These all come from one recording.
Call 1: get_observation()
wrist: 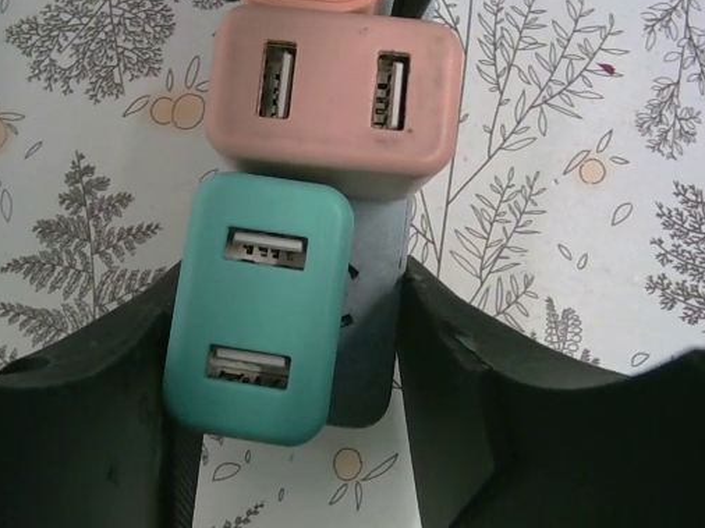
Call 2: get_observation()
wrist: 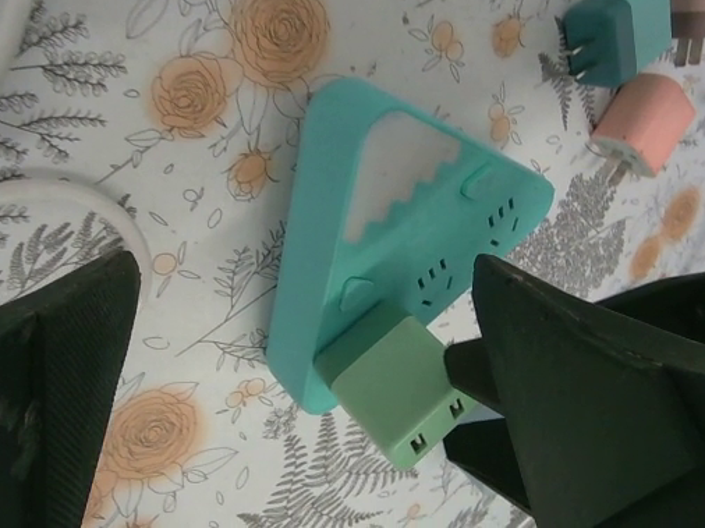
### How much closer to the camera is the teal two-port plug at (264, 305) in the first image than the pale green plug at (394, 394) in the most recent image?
0.104 m.

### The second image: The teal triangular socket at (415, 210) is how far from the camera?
0.202 m.

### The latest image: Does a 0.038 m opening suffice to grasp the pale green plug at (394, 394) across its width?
No.

